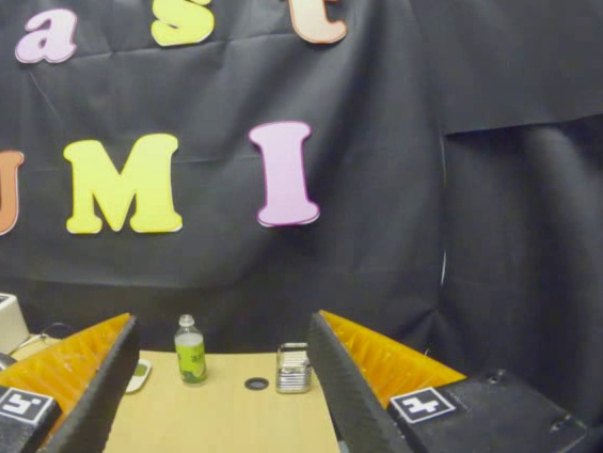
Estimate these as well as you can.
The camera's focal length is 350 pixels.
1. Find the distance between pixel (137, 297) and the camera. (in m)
0.884 m
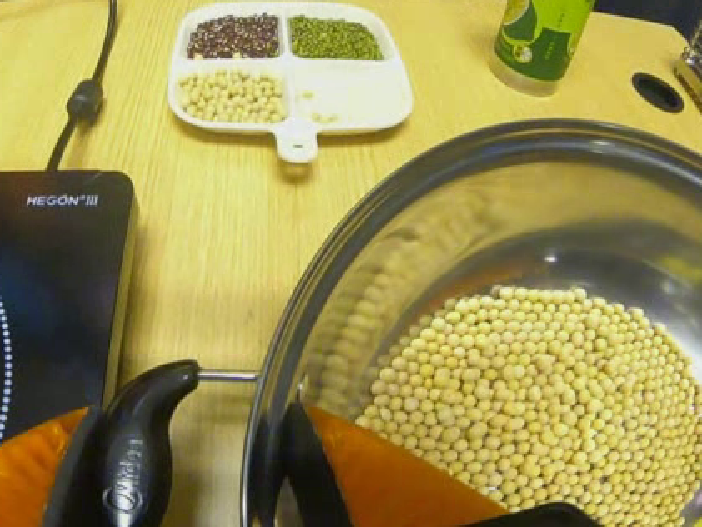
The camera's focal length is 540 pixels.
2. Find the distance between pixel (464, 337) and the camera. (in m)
0.226 m
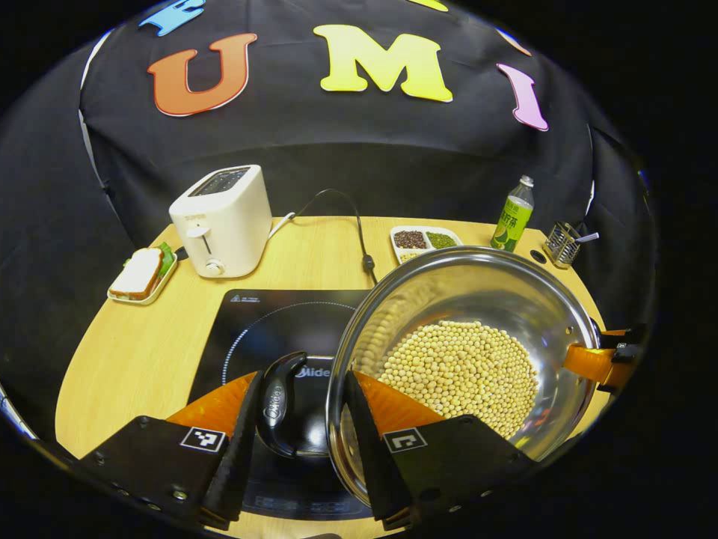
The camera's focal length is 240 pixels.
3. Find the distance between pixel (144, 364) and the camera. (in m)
0.215 m
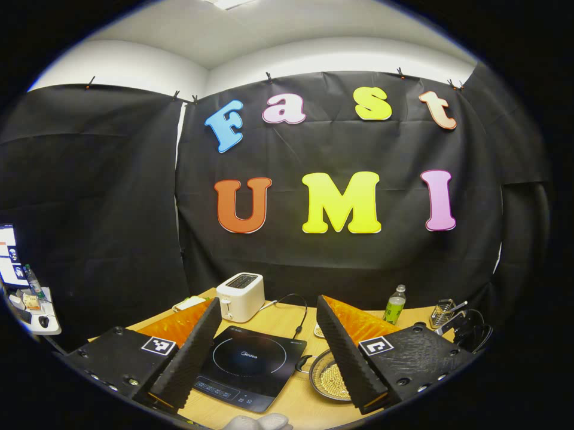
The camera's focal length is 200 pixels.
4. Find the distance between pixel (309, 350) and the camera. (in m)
0.445 m
